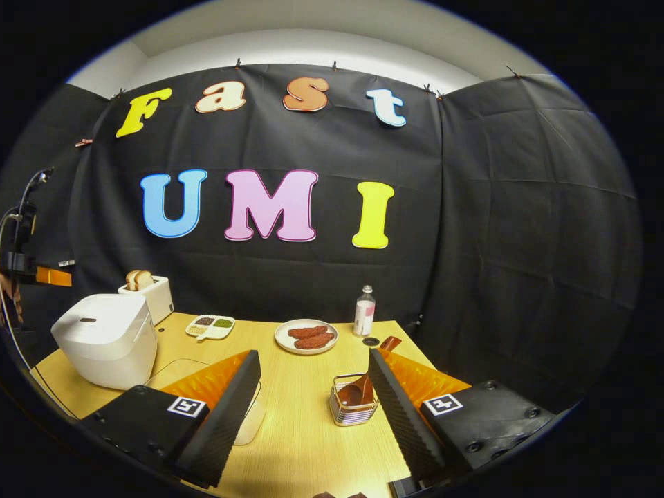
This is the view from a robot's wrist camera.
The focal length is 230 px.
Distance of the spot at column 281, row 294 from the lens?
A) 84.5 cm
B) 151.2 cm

A) 84.5 cm

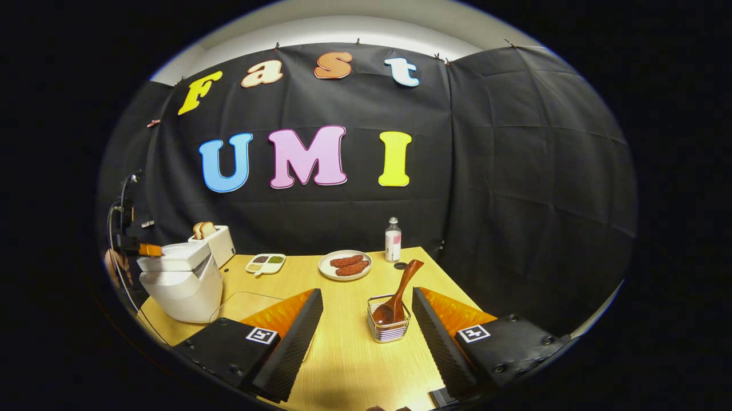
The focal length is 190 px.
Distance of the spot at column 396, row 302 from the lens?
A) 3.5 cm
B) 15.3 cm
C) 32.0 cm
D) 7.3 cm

C) 32.0 cm

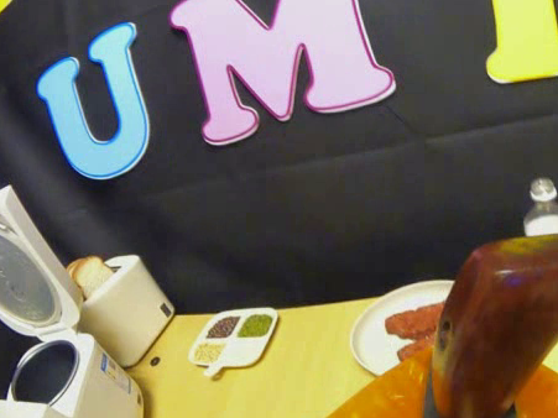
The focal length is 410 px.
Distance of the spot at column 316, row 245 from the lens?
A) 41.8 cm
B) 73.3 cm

B) 73.3 cm

